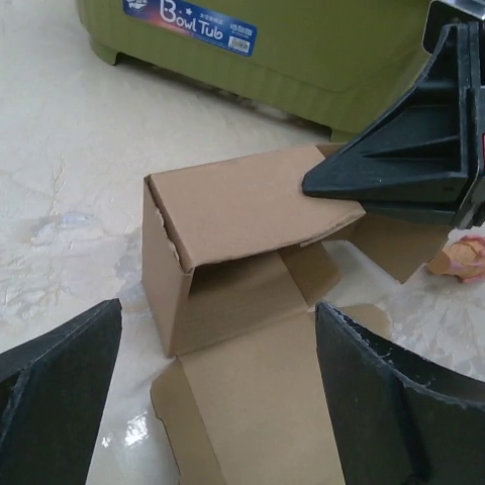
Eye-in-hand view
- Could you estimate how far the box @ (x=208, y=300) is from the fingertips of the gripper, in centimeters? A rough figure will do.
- about 12 centimeters
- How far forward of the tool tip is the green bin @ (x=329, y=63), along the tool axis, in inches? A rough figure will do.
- about 10 inches
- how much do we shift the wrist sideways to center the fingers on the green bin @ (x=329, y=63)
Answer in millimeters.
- 87 millimeters right
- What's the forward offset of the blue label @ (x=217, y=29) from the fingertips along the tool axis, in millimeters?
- about 279 millimeters
